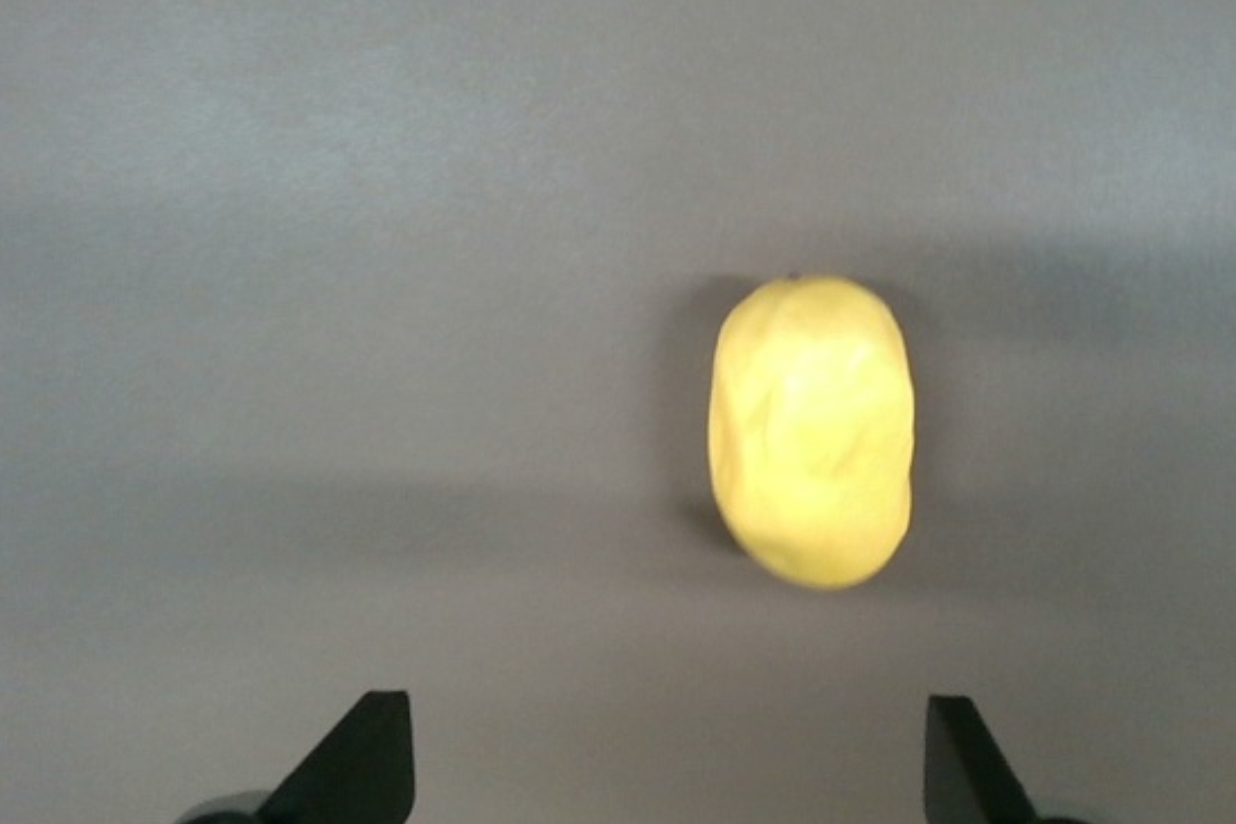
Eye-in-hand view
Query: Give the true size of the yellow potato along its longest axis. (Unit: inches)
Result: roughly 3.2 inches
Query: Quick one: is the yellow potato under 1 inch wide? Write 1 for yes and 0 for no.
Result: 0
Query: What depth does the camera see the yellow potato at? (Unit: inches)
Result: roughly 8.5 inches
